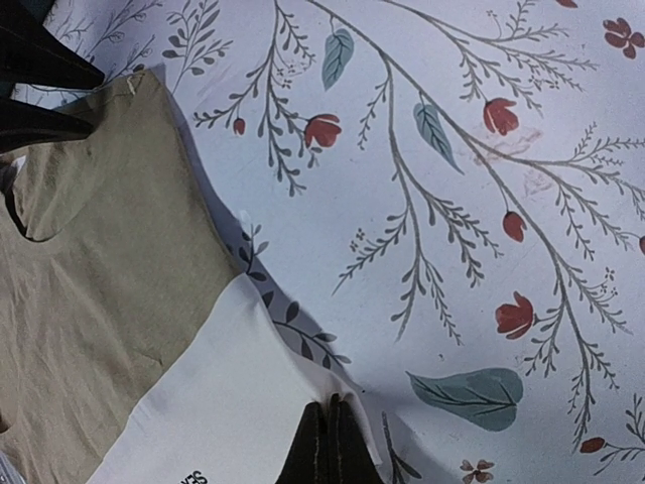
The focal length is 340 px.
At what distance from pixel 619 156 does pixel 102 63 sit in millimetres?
232

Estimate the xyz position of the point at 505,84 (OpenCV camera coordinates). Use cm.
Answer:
(5.3, -4.5, 8.3)

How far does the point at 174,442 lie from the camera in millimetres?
111

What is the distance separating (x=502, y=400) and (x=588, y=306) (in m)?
0.036

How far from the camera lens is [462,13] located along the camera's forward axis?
0.287 ft

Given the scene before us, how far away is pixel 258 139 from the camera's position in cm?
10.8

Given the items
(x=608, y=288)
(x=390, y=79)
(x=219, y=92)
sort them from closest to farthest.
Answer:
(x=608, y=288), (x=390, y=79), (x=219, y=92)

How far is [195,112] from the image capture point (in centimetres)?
11.8

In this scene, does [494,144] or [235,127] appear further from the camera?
[235,127]

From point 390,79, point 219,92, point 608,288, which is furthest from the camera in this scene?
point 219,92

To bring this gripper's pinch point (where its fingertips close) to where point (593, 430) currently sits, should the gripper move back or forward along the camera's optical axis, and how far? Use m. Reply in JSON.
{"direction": "back", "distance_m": 0.024}

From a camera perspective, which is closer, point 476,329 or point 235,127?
point 476,329

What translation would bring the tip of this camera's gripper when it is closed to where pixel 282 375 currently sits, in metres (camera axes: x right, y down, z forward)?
(-0.014, -0.011, 0.006)

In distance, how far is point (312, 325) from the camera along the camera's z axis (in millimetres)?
99

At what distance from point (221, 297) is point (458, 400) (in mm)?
79

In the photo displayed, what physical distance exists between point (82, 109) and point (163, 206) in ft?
0.314

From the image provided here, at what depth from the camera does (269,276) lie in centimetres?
10.4

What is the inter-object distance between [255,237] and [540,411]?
4.00 inches

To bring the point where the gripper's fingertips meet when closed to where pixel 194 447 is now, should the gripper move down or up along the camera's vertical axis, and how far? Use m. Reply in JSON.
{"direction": "down", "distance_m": 0.026}

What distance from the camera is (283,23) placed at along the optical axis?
0.354 ft

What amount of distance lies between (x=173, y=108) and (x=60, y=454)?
0.210 meters

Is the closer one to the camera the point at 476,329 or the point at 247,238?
the point at 476,329

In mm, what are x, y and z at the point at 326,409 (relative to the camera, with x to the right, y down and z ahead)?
(1, 50, 92)

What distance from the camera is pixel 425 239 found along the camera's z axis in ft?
0.295

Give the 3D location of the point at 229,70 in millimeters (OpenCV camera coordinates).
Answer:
(-35, -63, 114)

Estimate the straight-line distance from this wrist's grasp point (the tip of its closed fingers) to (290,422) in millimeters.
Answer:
14

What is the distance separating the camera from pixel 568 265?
0.077 metres
